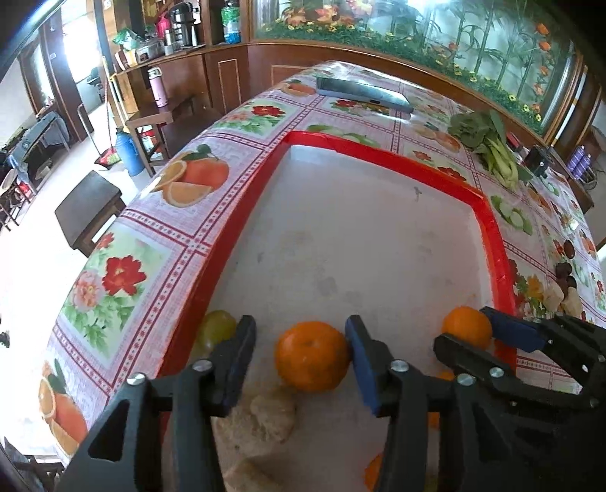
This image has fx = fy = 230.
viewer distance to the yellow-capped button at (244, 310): not in this picture
